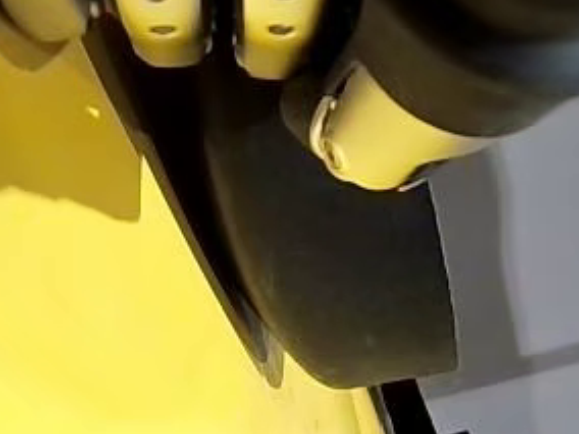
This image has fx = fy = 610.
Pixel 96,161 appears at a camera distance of 13.6 centimetres.
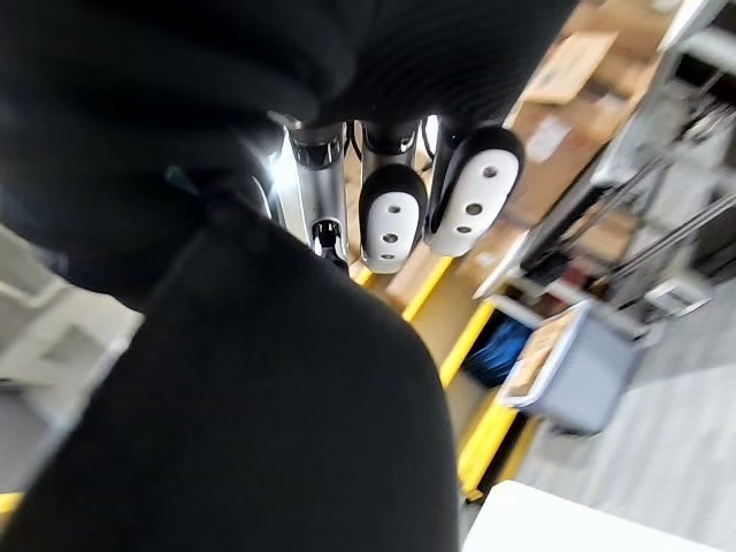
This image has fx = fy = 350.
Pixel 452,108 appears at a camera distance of 6.3 centimetres.
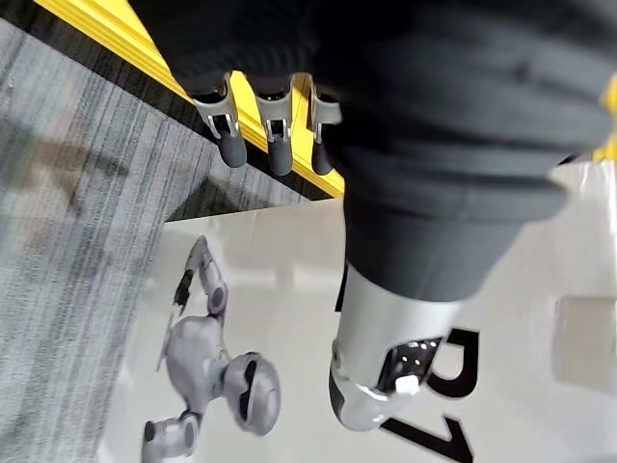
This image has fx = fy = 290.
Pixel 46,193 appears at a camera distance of 41.7 centimetres.
